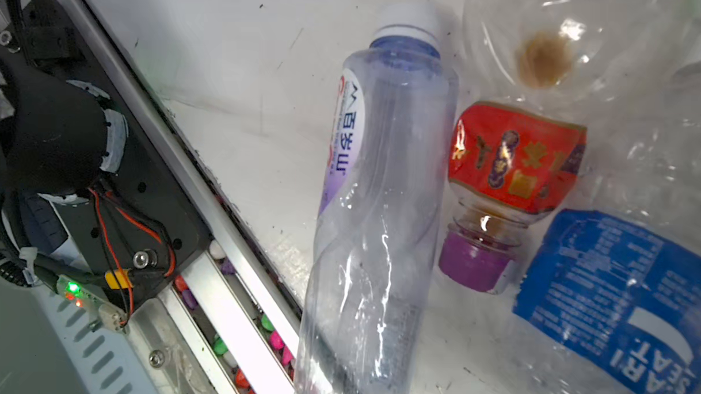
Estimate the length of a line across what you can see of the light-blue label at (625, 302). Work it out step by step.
Real span ≈ 4.5 cm
Edges: (593, 362), (662, 237)
Span in the image = sqrt((662 - 593)^2 + (362 - 237)^2) = 143 px
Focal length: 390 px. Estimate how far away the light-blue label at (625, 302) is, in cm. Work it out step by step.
Distance from the camera = focal length * real span / span in the image = 390 * 4.5 / 143 = 12.3 cm
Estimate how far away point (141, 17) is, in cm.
24.8
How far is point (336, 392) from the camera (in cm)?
15.4
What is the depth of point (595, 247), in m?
0.137
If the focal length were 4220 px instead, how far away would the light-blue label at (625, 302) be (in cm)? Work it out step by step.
Distance from the camera = focal length * real span / span in the image = 4220 * 4.5 / 143 = 132.8 cm
